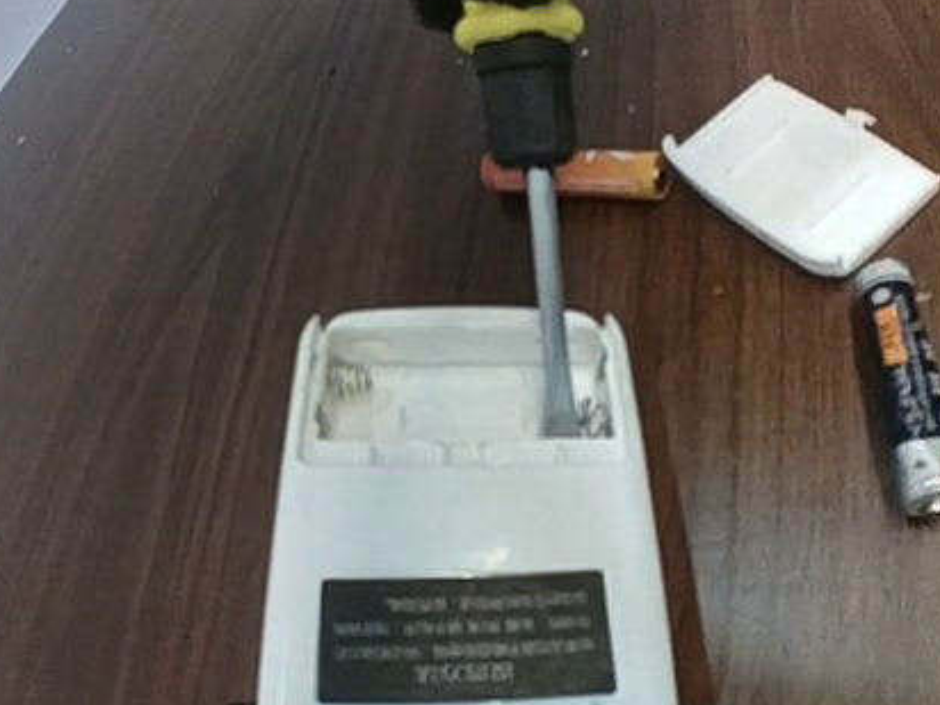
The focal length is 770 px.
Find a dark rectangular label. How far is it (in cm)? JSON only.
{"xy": [491, 637], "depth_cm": 9.1}
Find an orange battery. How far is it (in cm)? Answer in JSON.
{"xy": [603, 174], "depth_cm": 15.6}
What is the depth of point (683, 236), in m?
0.15
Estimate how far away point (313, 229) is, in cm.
20.9
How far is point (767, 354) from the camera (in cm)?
12.7
